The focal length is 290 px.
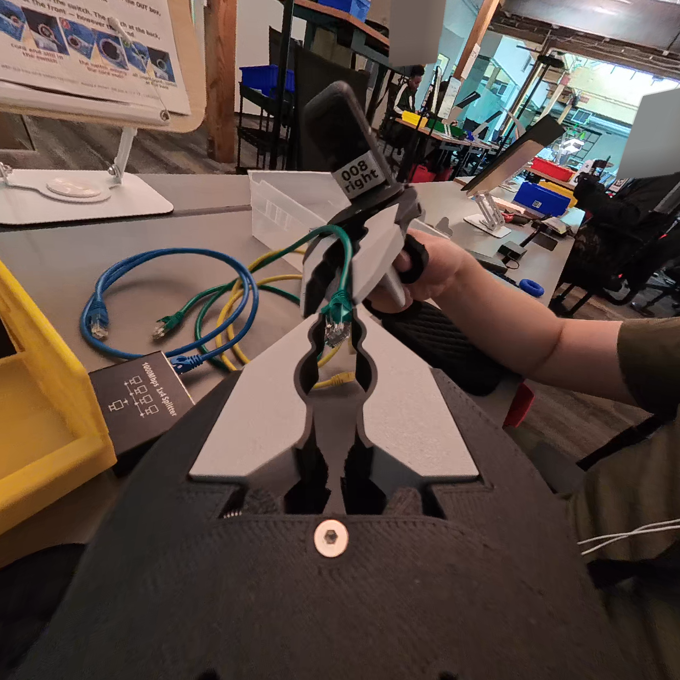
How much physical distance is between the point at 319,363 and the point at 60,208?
429 mm

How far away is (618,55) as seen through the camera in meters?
4.438

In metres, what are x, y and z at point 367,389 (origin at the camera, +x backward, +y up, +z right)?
(-0.107, -0.019, 0.010)

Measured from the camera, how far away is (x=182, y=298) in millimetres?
349

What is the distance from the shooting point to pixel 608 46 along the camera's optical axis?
14.573ft

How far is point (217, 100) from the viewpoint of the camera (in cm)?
248.2

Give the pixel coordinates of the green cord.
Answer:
(344,272)

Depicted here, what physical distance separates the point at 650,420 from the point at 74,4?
3.654 feet

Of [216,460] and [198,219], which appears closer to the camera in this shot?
[216,460]

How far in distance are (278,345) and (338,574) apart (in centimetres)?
7.4

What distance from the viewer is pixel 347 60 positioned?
2488 millimetres

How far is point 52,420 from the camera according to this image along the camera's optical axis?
21.4 cm

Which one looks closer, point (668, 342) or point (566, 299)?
point (668, 342)

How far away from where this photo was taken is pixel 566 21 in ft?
14.022

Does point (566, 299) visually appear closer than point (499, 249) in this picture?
No

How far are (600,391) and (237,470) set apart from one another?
0.450m

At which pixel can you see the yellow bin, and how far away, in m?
(40, 415), 0.214 m

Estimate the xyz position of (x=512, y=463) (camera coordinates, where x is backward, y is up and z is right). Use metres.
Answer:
(-0.066, -0.029, 0.040)

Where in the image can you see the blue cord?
[186,362]

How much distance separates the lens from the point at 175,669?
38mm

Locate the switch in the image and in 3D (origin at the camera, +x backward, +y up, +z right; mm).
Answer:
(141, 399), at (-220, -46, -153)
